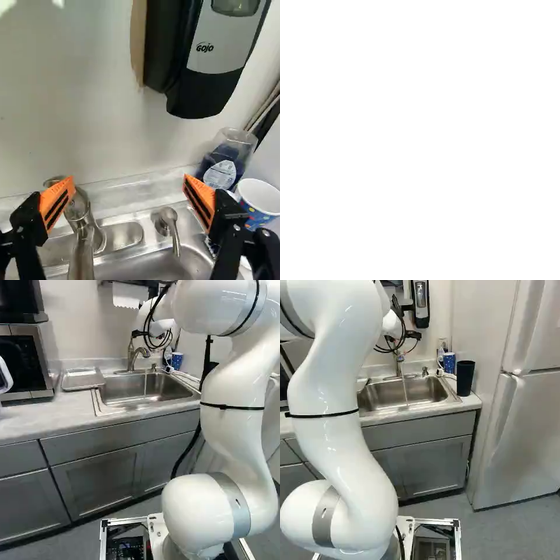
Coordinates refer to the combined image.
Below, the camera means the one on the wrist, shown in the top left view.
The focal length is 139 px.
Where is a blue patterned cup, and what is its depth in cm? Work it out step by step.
Position in the image: (264, 201)
Edges: (256, 179), (269, 222)
Apparent span = sqrt((269 - 256)**2 + (222 - 179)**2) = 45 px
Real span ~ 8.8 cm
Distance = focal length * real span / apparent span = 139 * 8.8 / 45 = 27.2 cm
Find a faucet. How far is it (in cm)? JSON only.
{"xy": [83, 233], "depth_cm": 23.4}
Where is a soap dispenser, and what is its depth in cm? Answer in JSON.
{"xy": [215, 64], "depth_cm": 15.5}
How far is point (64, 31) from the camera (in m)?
0.183
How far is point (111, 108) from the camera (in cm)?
26.2
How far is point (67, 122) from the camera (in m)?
0.260
